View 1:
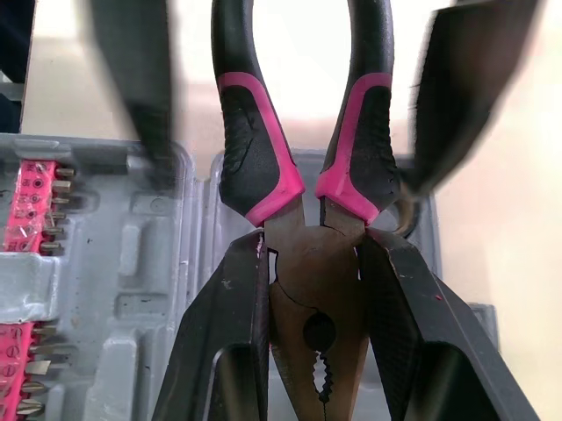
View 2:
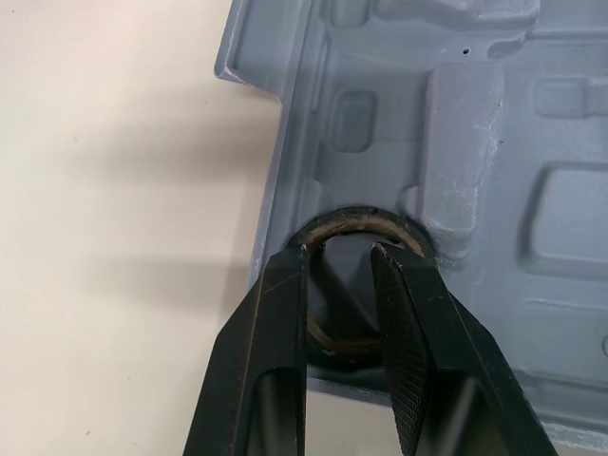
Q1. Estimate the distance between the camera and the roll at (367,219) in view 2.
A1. Somewhere near 10.3 centimeters.

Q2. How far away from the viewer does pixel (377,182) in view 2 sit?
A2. That's 11.0 centimeters.

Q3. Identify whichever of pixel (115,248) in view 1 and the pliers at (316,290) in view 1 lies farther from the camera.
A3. Pixel (115,248) in view 1 lies farther out.

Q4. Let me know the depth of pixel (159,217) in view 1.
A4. Estimated at 18.1 centimeters.

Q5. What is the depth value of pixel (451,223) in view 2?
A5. Its depth is about 10.0 centimeters.

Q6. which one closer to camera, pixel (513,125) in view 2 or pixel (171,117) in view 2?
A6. Pixel (513,125) in view 2 sits closer.

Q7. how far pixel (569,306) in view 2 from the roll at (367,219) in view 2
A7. That's roughly 5.5 centimeters.

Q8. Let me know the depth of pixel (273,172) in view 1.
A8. It's roughly 9.0 centimeters from the lens.

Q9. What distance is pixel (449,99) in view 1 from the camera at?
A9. Depth: 8.8 centimeters.

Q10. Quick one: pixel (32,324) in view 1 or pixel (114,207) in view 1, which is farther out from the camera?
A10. Farther: pixel (114,207) in view 1

